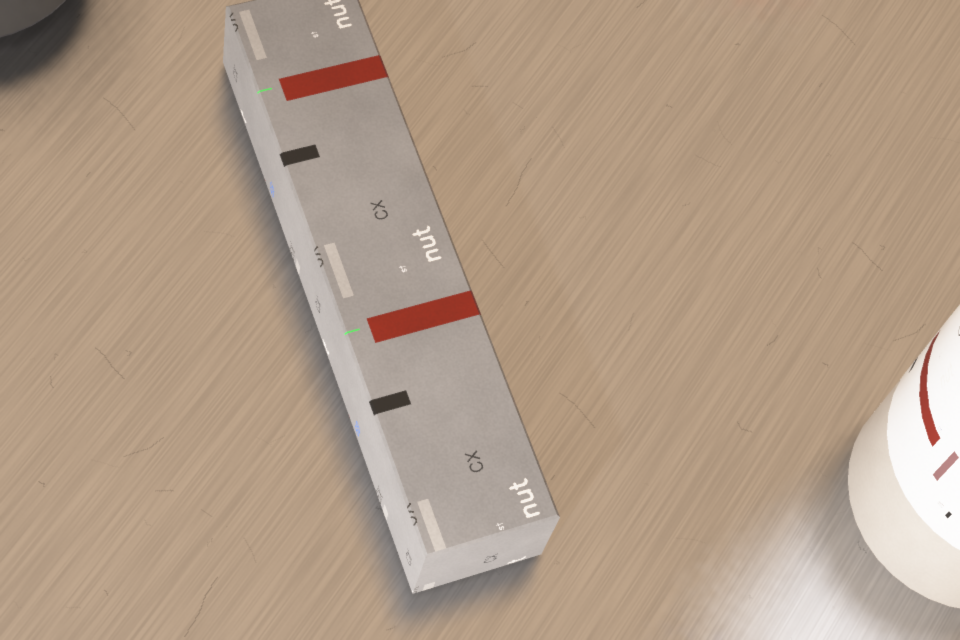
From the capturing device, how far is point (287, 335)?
2.163ft

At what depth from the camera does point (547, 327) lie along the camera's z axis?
67.3 centimetres

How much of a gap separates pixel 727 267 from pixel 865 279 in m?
0.046

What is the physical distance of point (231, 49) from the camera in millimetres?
676

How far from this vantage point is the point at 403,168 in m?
0.650

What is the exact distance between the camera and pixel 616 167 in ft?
2.299

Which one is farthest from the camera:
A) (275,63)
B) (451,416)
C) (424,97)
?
(424,97)

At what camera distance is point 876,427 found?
0.643 m

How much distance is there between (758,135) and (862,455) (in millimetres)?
122

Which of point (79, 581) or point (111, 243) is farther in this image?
point (111, 243)

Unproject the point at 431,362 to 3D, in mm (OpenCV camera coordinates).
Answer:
(-14, 12, 624)

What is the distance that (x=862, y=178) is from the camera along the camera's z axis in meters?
0.712

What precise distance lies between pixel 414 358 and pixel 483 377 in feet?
0.069

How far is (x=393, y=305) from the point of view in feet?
2.066

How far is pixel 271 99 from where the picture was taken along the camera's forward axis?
25.73 inches

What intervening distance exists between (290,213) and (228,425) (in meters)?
0.068

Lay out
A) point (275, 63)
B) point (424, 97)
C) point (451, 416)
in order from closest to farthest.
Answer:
point (451, 416) < point (275, 63) < point (424, 97)

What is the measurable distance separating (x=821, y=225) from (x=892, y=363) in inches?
2.07

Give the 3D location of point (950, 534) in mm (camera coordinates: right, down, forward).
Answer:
(135, 62, 613)

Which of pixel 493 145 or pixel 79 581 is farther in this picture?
pixel 493 145

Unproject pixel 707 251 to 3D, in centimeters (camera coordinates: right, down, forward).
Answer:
(7.4, -2.2, 69.2)

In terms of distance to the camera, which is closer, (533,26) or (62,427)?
(62,427)

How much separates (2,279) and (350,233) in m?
0.110
